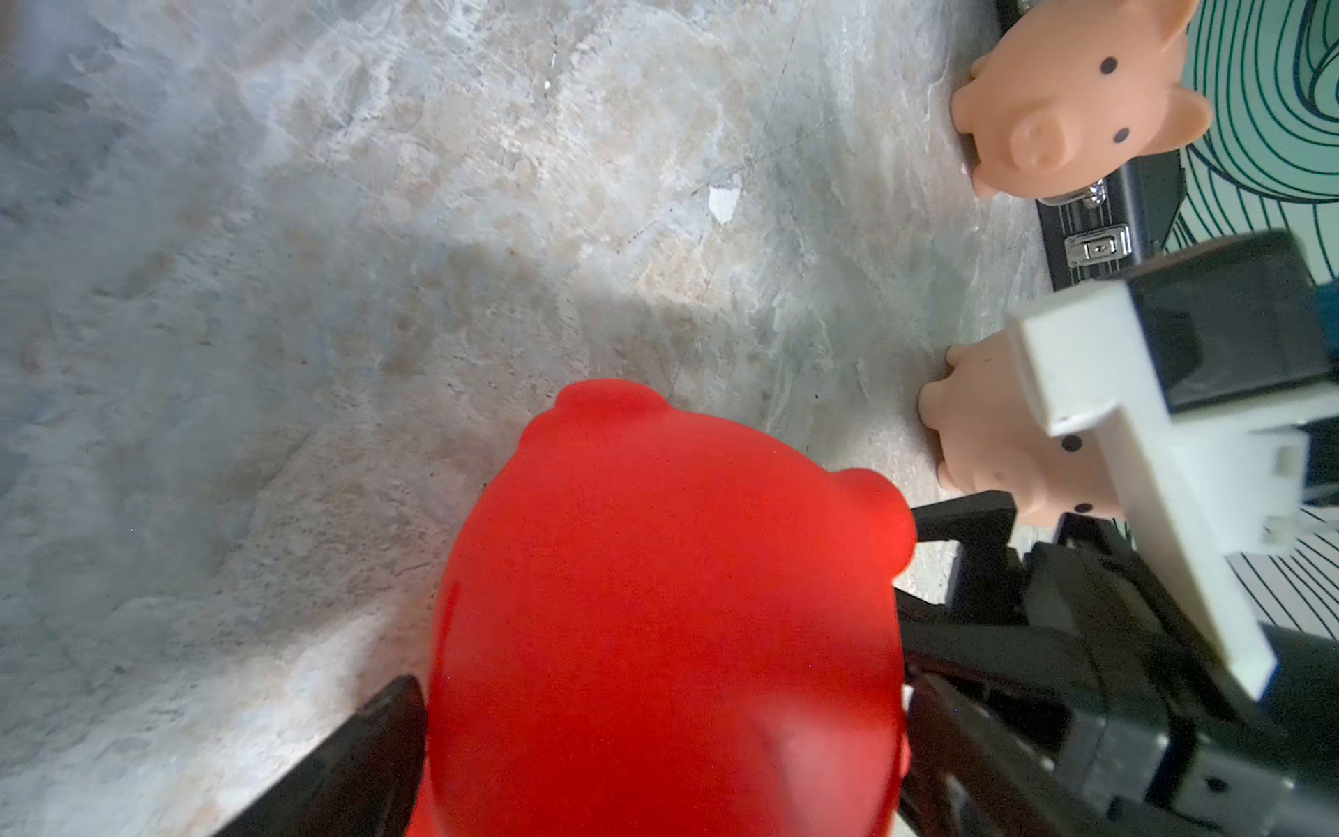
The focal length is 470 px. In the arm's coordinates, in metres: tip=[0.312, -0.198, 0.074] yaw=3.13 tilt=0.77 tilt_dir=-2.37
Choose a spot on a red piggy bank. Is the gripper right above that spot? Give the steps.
Red piggy bank: at (667, 684)
Where the gripper would land: (660, 692)
Offset right in the picture ≈ -0.009 m
Offset up in the picture ≈ 0.010 m
Picture right, in the arm's axes = (cos(yaw), sin(yaw)) = (cos(3.13), sin(3.13)) = (-1.000, 0.012)
Picture up, in the arm's axes = (-sin(yaw), cos(yaw)) = (-0.012, -1.000)
Move = offset right * picture right + offset up * picture up = -0.009 * (-1.000, 0.012) + 0.010 * (-0.012, -1.000) = (0.009, -0.010) m
Goal = tip + move = (0.312, -0.198) + (0.009, -0.010) = (0.321, -0.208) m
Distance to move = sqrt(0.009^2 + (-0.010)^2) = 0.013 m
Lined up (within 0.02 m)? 0.013 < 0.02, so yes
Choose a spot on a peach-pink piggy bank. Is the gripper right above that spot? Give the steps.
Peach-pink piggy bank: at (1076, 100)
Where the gripper would land: (660, 692)
Offset right in the picture ≈ 0.285 m
Offset up in the picture ≈ 0.231 m
Picture right, in the arm's axes = (cos(yaw), sin(yaw)) = (cos(3.13), sin(3.13)) = (-1.000, 0.012)
Picture up, in the arm's axes = (-sin(yaw), cos(yaw)) = (-0.012, -1.000)
Move = offset right * picture right + offset up * picture up = 0.285 * (-1.000, 0.012) + 0.231 * (-0.012, -1.000) = (-0.288, -0.228) m
Goal = tip + move = (0.312, -0.198) + (-0.288, -0.228) = (0.024, -0.426) m
Distance to move = sqrt((-0.288)^2 + (-0.228)^2) = 0.367 m
Lined up (within 0.02 m)? 0.367 >= 0.02, so no
